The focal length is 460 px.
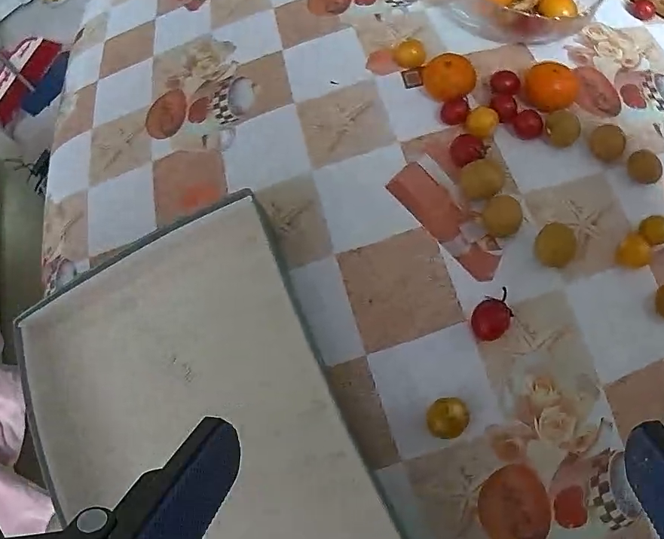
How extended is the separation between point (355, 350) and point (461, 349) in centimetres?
6.3

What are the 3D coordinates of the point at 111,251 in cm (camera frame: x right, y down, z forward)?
(-17.4, -1.5, 33.5)

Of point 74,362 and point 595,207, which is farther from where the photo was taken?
point 74,362

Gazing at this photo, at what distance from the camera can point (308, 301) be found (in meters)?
0.290

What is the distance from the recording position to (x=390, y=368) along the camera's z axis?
0.266 metres

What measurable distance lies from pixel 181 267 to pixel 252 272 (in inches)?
2.12

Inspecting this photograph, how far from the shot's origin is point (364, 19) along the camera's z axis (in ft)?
1.186

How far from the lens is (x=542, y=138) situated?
29.1 centimetres

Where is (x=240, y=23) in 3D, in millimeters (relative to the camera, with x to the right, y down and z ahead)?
(-97, -229, 393)

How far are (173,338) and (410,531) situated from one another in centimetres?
19.0

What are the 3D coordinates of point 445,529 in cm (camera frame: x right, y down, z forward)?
(5.9, 14.8, 23.0)

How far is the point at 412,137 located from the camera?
312 millimetres

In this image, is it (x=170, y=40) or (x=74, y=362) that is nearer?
(x=74, y=362)

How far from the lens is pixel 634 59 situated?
298 mm

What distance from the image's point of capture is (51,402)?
0.915 ft

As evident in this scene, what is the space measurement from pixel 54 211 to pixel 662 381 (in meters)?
0.483

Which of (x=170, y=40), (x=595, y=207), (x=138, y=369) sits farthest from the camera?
(x=170, y=40)

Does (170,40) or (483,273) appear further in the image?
(170,40)

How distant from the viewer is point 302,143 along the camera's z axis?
1.081 ft

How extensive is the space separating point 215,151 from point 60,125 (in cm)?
20.1

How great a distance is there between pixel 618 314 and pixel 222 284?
25.2 centimetres

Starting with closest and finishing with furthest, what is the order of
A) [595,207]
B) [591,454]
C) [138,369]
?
[591,454] < [595,207] < [138,369]

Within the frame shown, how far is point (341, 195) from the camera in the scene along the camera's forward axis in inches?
12.15
